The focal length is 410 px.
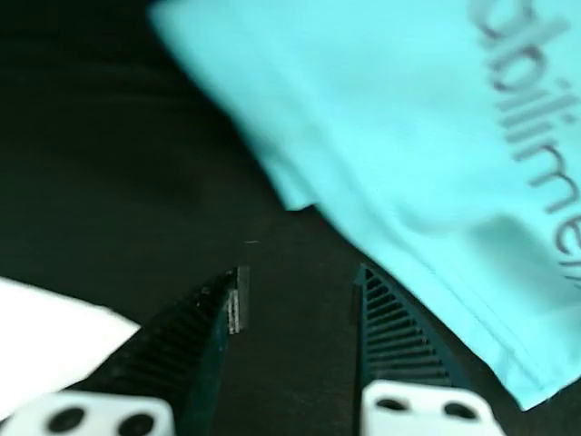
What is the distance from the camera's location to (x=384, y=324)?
103 millimetres

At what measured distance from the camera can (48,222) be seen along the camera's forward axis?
16.7cm

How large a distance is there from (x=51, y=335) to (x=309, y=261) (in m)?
0.116

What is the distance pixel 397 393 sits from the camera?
7.7 cm

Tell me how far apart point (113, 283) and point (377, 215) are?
11.7 cm

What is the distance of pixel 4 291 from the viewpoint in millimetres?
172

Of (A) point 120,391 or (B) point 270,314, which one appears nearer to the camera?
(A) point 120,391

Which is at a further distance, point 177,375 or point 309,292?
point 309,292

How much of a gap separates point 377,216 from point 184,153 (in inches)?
3.40

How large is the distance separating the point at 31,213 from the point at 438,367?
0.524 ft

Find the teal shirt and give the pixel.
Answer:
[409,137]

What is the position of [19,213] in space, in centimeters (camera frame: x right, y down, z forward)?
(-10.8, -0.3, 16.5)

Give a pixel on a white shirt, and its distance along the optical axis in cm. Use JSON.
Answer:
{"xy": [45, 351], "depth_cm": 17.8}

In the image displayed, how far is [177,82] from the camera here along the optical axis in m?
0.166

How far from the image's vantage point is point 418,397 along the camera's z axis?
0.249 ft

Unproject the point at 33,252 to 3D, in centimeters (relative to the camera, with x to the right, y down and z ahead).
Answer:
(-10.6, 1.3, 17.0)

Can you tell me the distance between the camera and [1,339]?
177 mm

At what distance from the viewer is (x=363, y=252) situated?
0.617ft
